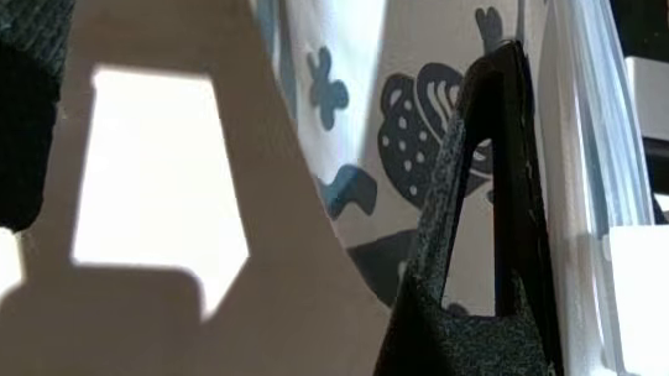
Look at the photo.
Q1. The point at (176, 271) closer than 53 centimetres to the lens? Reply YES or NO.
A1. YES.

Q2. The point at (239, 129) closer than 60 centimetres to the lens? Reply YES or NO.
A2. YES.

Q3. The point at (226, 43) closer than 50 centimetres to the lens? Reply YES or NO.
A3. YES.

